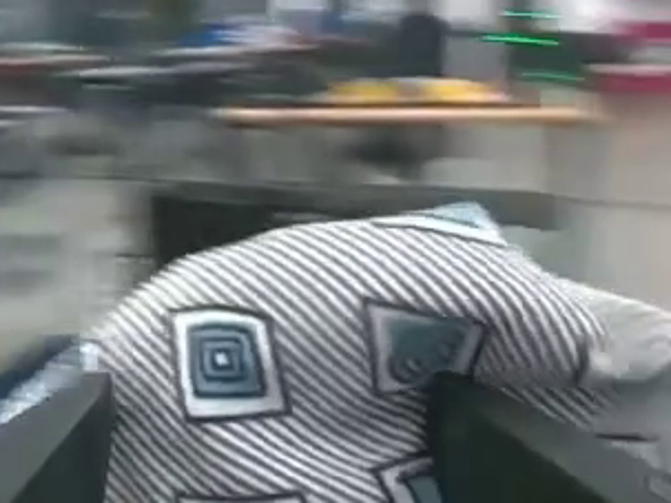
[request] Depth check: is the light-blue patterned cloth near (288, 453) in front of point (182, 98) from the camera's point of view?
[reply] yes
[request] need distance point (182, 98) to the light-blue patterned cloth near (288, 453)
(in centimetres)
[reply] The distance is about 350.2 cm.
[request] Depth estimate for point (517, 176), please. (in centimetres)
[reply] 291.7 cm.
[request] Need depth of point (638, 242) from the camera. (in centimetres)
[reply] It's about 357.8 cm away.
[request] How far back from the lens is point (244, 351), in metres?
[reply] Its depth is about 0.104 m.
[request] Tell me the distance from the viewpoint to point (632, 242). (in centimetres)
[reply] The camera is 358.3 cm from point (632, 242).
